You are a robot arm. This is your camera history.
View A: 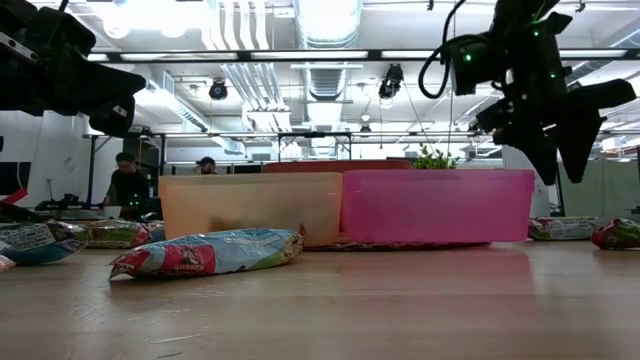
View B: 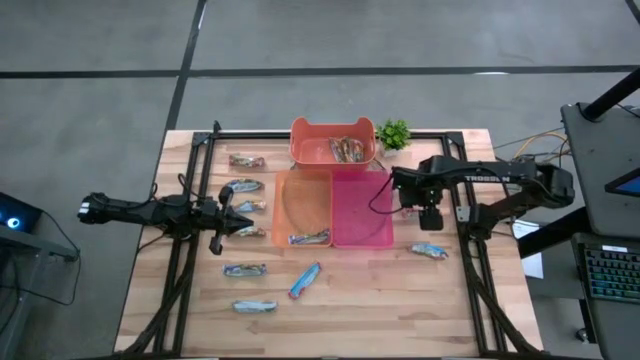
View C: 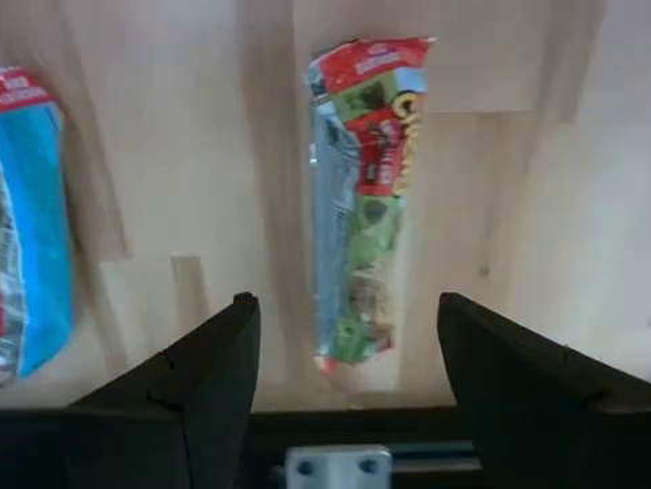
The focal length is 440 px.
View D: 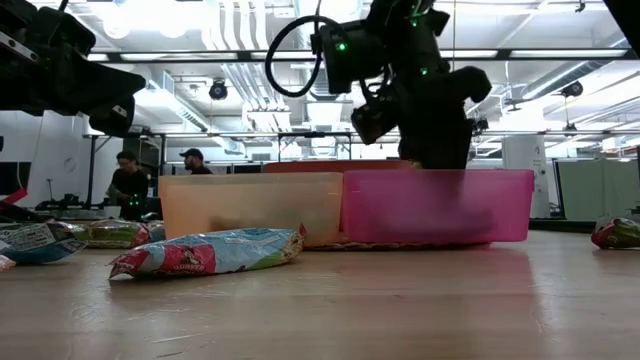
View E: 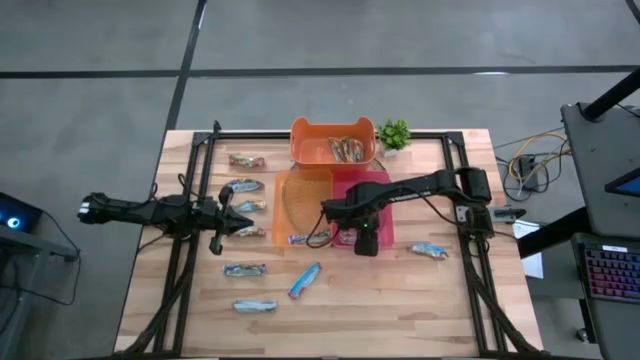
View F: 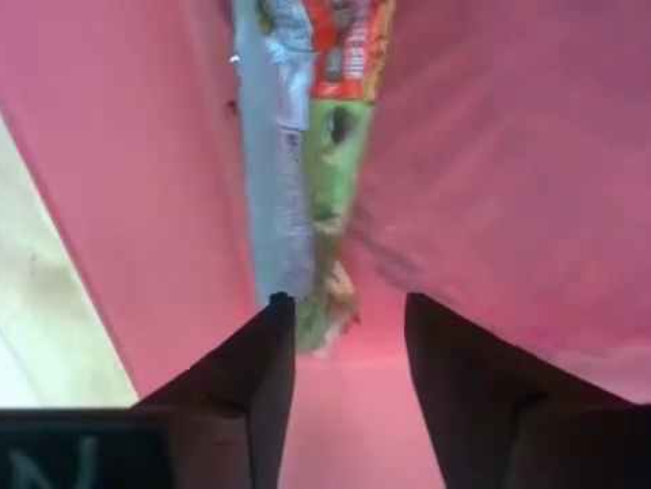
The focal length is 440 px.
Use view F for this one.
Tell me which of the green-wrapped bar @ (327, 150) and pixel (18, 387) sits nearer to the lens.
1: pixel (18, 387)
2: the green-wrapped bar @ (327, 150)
2
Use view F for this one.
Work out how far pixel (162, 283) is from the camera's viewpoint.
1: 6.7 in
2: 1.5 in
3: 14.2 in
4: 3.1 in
1
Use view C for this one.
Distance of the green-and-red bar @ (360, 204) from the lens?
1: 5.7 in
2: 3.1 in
1
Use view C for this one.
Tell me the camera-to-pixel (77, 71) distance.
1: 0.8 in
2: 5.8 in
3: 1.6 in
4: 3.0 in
2
